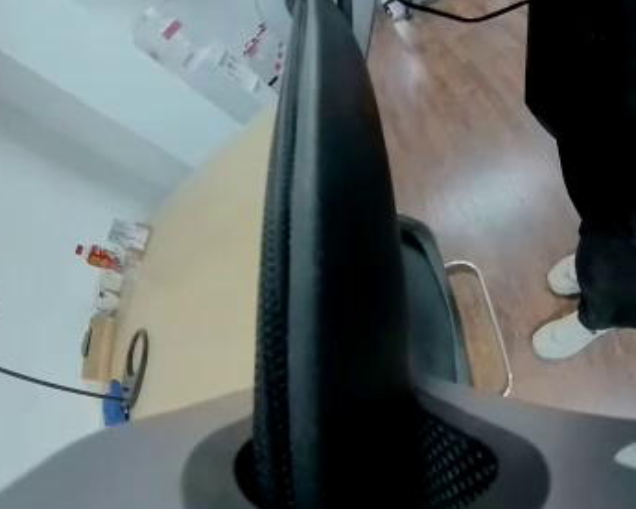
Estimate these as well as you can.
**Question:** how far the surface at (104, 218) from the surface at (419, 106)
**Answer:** 64.3 inches

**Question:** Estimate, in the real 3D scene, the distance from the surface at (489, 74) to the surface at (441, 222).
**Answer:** 32.9 inches

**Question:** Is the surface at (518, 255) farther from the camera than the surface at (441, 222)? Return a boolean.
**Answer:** false

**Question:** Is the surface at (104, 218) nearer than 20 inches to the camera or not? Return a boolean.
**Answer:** false

